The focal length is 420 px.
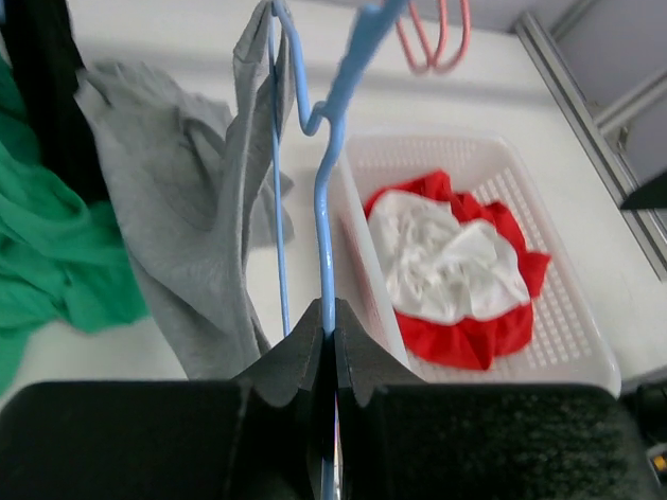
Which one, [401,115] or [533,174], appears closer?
[401,115]

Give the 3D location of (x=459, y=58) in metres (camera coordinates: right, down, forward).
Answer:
(0.228, -0.346, 0.753)

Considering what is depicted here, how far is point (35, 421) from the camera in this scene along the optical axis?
0.105 feet

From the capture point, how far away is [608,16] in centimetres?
85.8

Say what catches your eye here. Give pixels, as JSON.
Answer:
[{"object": "blue hanger", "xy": [322, 199]}]

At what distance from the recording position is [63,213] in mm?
320

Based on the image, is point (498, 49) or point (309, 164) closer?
point (309, 164)

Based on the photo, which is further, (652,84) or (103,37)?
(652,84)

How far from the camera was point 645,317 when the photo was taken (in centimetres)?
65.8

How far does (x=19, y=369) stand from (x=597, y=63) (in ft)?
3.631

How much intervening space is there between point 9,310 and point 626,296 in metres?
0.808

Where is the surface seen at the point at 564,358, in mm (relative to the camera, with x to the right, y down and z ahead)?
(270, 127, 479)

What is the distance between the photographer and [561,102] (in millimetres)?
836

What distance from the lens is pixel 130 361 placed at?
0.381 m

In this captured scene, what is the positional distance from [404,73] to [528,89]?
11.57 inches

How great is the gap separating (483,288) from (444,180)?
158 mm

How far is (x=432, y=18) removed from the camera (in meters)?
0.827

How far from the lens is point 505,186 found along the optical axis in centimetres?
55.1
